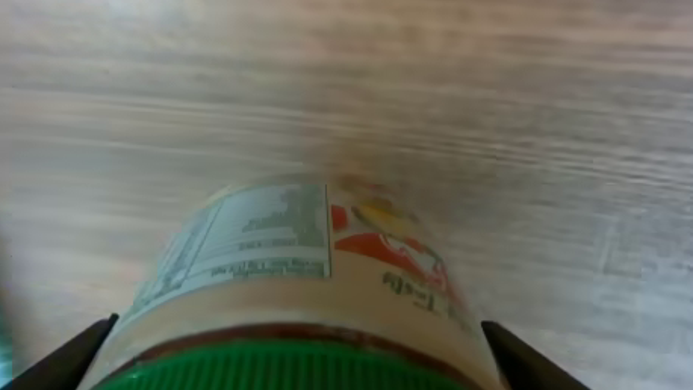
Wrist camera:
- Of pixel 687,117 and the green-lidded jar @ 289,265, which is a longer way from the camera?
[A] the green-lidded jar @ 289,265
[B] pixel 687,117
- B
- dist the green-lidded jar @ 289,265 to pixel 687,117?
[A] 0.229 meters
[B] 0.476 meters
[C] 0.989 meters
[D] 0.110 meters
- D
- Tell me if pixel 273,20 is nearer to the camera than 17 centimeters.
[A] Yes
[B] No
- A
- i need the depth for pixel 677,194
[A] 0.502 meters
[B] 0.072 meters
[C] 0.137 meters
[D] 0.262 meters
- C
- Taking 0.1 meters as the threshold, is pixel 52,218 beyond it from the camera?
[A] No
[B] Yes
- B
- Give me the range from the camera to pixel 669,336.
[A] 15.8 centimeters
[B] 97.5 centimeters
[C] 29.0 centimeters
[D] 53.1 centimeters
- A
